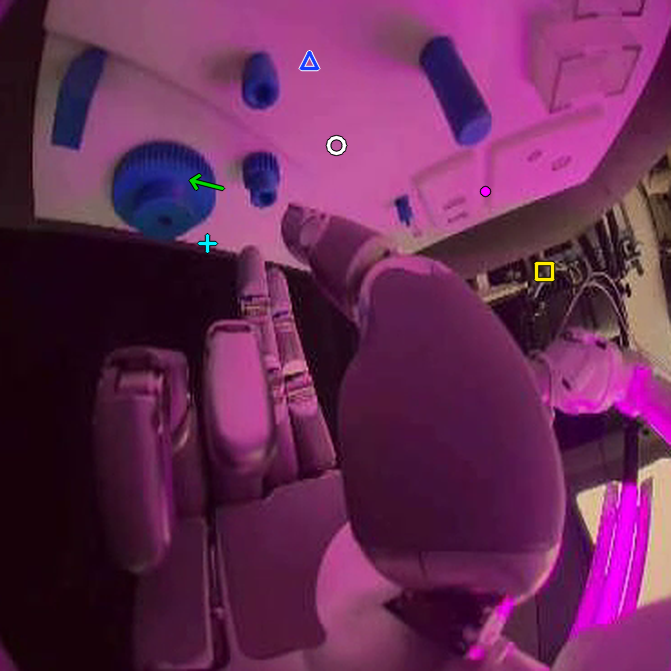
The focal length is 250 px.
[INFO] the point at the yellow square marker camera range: 102.0 centimeters
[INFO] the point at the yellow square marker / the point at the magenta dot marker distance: 129.4 centimeters
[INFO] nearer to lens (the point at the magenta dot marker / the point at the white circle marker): The point at the white circle marker
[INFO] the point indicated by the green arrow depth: 10.3 centimeters
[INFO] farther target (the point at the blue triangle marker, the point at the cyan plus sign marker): The point at the cyan plus sign marker
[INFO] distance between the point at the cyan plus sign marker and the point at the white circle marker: 13.1 centimeters
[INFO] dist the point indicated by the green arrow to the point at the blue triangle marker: 7.4 centimeters
